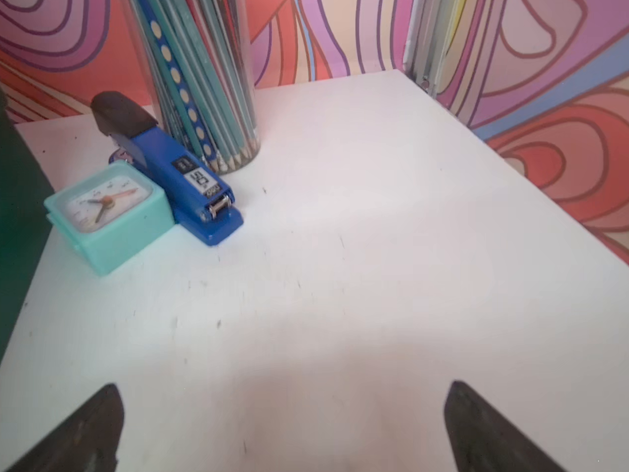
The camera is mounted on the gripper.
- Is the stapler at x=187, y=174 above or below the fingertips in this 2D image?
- above
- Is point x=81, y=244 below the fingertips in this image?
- no
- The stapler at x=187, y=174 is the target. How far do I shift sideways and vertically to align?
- 6.8cm to the left / 1.1cm up
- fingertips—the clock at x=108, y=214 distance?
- 17.4cm
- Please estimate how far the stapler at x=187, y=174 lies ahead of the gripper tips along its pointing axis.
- 14.4cm
